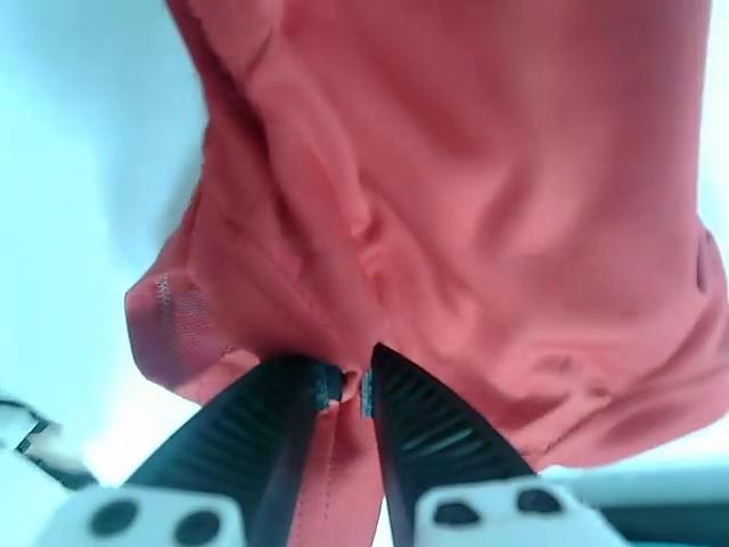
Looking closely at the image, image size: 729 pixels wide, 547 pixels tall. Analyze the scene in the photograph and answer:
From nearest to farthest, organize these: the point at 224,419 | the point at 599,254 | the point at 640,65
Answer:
the point at 224,419 → the point at 640,65 → the point at 599,254

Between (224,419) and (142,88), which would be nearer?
(224,419)

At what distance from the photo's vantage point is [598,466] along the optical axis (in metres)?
0.188

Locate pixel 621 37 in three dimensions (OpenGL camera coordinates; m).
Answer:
(0.062, 0.059, -0.129)

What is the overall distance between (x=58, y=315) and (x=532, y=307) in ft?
0.577

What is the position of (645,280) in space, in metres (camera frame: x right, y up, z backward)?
(0.081, -0.002, -0.154)

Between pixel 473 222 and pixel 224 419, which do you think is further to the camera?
pixel 473 222

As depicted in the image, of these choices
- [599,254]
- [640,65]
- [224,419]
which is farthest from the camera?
[599,254]

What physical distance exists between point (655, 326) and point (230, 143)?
0.459 ft

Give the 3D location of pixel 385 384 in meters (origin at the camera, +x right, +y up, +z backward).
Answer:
(0.002, -0.024, -0.112)

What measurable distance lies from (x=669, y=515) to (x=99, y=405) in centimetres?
24.4

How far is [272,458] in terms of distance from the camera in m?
0.089

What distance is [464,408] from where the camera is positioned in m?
0.102

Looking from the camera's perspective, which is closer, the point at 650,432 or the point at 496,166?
the point at 496,166

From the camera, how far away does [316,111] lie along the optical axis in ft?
0.475

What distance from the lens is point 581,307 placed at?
0.526 ft

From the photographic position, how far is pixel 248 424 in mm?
97

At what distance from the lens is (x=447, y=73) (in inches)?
5.46

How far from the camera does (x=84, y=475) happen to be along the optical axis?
0.245 meters

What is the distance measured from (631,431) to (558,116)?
0.111 m

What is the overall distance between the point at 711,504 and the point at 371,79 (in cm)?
21.2

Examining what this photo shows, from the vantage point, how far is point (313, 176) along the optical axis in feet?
0.488

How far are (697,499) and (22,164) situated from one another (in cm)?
28.1
